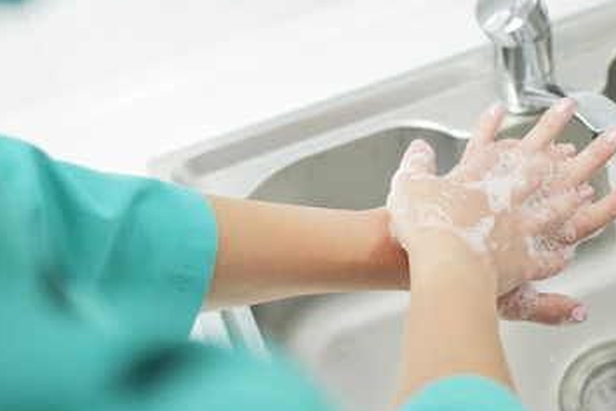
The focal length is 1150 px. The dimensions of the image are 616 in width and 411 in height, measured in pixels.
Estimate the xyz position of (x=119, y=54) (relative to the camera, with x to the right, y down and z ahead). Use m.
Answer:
(-0.19, -0.15, 1.16)

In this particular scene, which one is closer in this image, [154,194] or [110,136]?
[154,194]

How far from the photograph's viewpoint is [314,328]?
117cm

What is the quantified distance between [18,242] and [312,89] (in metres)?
0.78

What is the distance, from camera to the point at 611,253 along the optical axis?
3.92 feet

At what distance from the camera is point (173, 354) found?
15.6 inches

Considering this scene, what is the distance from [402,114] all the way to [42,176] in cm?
49

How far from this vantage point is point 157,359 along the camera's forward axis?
0.39 meters

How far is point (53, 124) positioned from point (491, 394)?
71 centimetres

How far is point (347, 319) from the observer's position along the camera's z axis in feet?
3.89

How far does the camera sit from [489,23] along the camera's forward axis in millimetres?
1018

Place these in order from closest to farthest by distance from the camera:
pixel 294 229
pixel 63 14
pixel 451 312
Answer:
pixel 451 312
pixel 294 229
pixel 63 14

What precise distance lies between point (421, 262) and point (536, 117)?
0.36 metres

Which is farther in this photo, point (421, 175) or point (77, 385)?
point (421, 175)

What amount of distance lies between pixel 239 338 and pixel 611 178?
1.19ft

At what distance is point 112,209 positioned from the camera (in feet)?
2.39

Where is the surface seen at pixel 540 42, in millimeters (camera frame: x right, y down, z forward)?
(211, -148, 1038)

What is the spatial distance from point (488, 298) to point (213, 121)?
0.47m

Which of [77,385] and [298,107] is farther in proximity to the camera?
[298,107]

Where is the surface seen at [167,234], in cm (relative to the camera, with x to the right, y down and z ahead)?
(-9, 2, 76)

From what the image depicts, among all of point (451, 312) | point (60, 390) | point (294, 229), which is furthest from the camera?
point (294, 229)

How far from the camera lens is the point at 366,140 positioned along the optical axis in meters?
1.12

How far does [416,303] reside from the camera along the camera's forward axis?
28.4 inches
